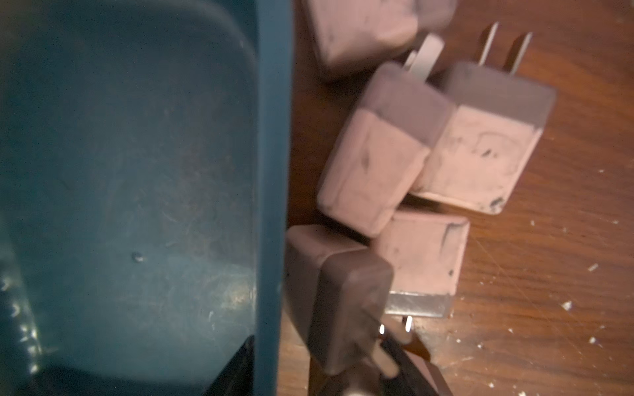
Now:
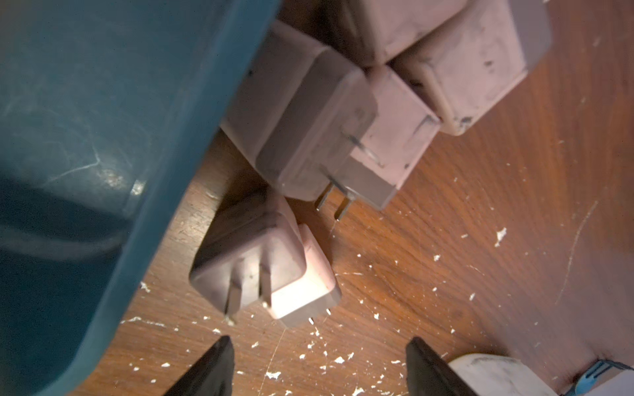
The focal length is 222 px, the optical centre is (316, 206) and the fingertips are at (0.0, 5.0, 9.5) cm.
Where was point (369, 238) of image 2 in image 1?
[461, 321]
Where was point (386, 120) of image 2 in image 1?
[409, 249]
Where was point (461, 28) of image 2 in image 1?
[437, 152]
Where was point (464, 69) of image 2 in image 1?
[463, 172]
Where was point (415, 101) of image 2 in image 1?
[429, 221]
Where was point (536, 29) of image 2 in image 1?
[522, 97]
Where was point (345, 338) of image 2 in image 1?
out of view
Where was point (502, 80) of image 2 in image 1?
[514, 152]
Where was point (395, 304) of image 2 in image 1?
[542, 374]
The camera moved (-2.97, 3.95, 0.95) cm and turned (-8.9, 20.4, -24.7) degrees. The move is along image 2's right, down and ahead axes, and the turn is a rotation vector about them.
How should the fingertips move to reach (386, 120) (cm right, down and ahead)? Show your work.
Match in image 1: (409, 249)
Lens distortion: small
Without the rotation = (409, 249) rotated by (8.9, -20.4, 24.7) degrees = (309, 229)
Parallax in y = 229 − 120 = 109 px
Pixels from centre = 229 − 206 = 23 px
Depth = (focal length × move down − pixels from centre × move ahead) ÷ parallax = (222 × 3.95 − 23 × 0.95) ÷ 109 = (876.9 − 21.85) ÷ 109 = 855.05 ÷ 109 = 7.8 cm
Right of the camera ≈ 2.5 cm
Down from the camera ≈ -2.8 cm
From the fingertips = (right, down, depth) − fingertips = (2.5, -2.8, 7.8) − (0.0, 5.0, 9.5) = (2.5, -7.8, -1.7) cm
If I closed now, would that point be between the fingertips? no
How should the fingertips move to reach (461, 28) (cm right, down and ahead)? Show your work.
Match in image 1: (437, 152)
Lens distortion: small
Without the rotation = (437, 152) rotated by (8.9, -20.4, 24.7) degrees = (369, 160)
Parallax in y = 160 − 28 = 132 px
Pixels from centre = 160 − 206 = -46 px
Depth = (focal length × move down − pixels from centre × move ahead) ÷ parallax = (222 × 3.95 − (-46) × 0.95) ÷ 132 = (876.9 − (-43.7)) ÷ 132 = 920.6 ÷ 132 = 7.0 cm
Right of the camera ≈ 4.5 cm
Down from the camera ≈ -5.2 cm
From the fingertips = (right, down, depth) − fingertips = (4.5, -5.2, 7.0) − (0.0, 5.0, 9.5) = (4.5, -10.2, -2.5) cm
If I closed now, would that point be between the fingertips? no
